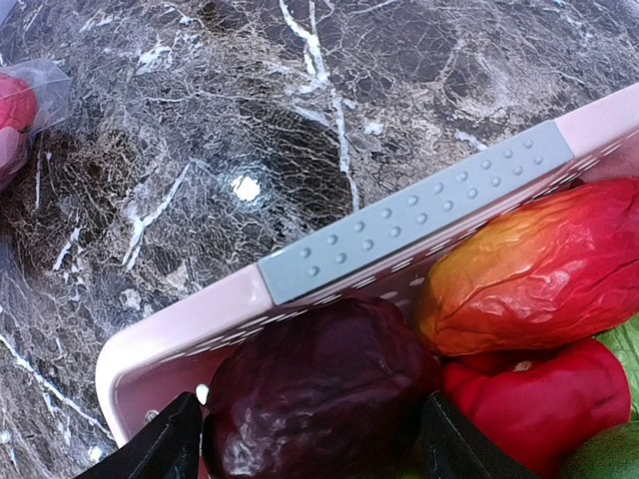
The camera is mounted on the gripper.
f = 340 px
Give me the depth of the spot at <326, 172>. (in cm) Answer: around 16.0 cm
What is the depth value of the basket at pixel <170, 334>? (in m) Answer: around 0.078 m
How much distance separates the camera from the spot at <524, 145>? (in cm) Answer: around 6.6 cm
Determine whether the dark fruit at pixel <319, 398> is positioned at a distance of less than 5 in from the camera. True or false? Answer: true
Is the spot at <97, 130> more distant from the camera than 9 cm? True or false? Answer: true
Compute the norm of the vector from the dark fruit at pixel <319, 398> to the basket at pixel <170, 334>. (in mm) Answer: around 41 mm
